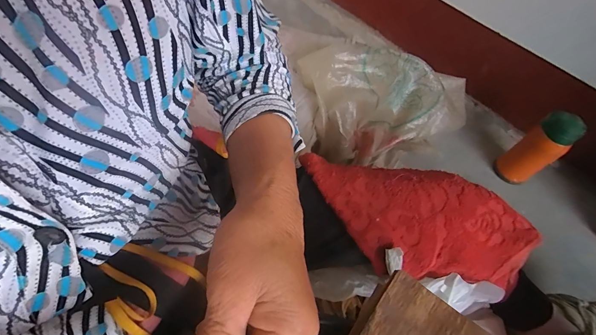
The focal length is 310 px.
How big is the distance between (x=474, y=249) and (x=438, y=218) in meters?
0.061

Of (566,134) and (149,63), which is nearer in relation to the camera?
(149,63)

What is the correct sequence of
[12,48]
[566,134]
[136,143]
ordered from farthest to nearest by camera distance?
[566,134] > [136,143] > [12,48]

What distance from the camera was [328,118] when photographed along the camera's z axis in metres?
0.652

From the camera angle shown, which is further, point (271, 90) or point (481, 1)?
point (481, 1)

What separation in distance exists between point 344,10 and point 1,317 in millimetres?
1344

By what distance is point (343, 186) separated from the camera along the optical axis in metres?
0.407

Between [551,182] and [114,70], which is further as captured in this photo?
[551,182]

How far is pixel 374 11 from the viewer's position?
114.8cm

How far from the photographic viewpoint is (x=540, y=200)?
2.666 feet

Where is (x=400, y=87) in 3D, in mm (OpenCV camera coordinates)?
(263, -207, 793)

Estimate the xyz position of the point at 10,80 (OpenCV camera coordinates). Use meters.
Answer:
(-0.121, -0.037, 0.128)

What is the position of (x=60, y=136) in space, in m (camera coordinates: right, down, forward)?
(-0.125, -0.016, 0.160)

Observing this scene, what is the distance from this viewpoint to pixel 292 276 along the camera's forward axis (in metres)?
0.163

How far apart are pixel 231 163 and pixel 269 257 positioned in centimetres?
10.7

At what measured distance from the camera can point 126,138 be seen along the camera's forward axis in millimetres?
188

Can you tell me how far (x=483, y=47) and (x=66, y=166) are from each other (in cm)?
108.8

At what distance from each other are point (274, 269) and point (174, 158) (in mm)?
126

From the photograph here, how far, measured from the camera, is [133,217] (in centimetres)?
20.9

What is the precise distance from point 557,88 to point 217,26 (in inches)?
39.20

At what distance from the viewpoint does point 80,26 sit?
144 millimetres

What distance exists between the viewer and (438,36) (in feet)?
3.336

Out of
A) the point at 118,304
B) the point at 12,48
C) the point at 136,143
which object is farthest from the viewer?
the point at 118,304
